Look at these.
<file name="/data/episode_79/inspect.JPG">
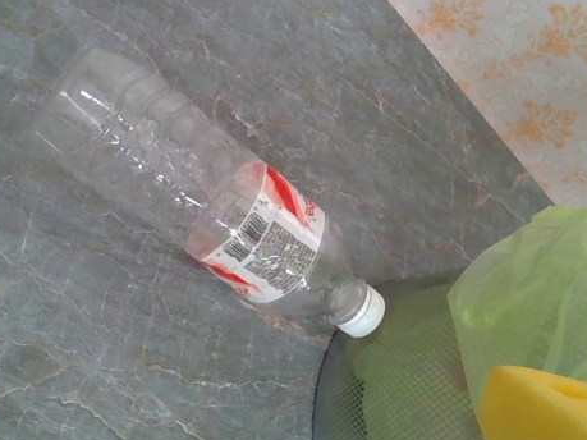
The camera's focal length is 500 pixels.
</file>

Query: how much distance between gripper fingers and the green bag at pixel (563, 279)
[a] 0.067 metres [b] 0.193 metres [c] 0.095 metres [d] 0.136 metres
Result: [b]
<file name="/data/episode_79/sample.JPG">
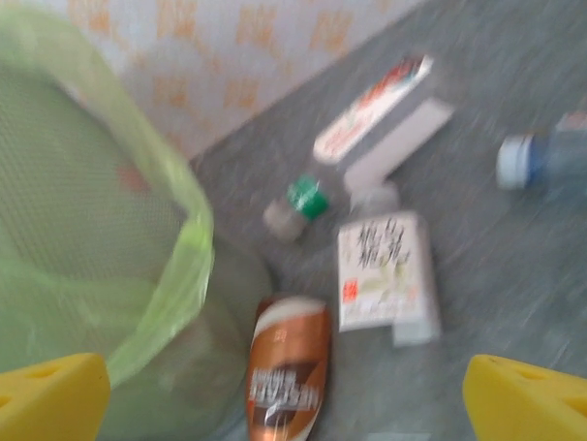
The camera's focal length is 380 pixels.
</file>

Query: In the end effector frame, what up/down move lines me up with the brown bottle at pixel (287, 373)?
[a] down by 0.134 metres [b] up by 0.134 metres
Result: [a]
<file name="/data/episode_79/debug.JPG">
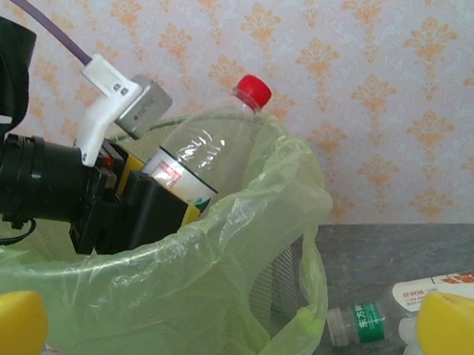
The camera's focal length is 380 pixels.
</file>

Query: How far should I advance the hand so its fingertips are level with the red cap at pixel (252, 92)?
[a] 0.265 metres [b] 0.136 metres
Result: [a]
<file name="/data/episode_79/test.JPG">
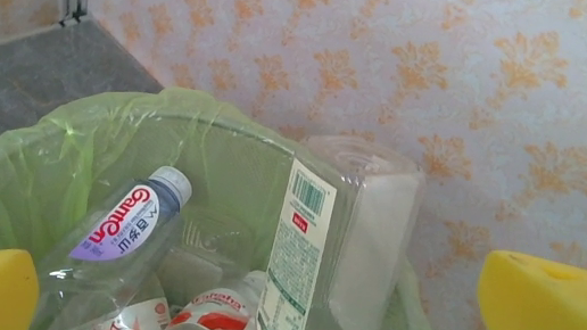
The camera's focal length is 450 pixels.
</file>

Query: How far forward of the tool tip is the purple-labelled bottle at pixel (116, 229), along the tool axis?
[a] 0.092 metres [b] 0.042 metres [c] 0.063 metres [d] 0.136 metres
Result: [d]
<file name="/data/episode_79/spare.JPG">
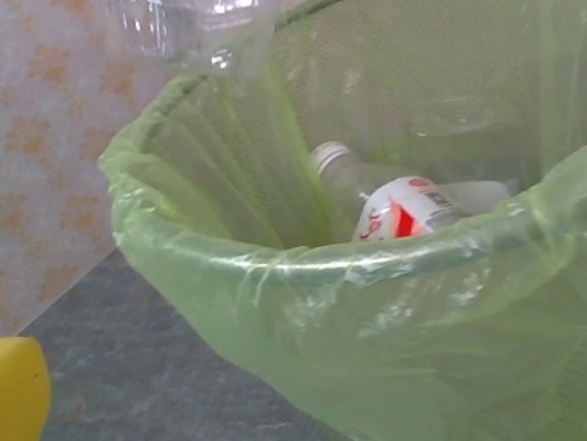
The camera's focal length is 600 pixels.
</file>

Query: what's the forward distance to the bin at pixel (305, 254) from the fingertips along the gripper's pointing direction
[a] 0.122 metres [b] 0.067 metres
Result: [b]
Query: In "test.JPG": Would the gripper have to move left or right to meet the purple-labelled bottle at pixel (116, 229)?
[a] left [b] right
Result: [a]
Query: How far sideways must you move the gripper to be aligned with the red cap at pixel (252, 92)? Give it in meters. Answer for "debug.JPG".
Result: Right by 0.020 metres
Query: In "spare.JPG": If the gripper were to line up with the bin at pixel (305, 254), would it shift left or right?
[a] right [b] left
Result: [b]
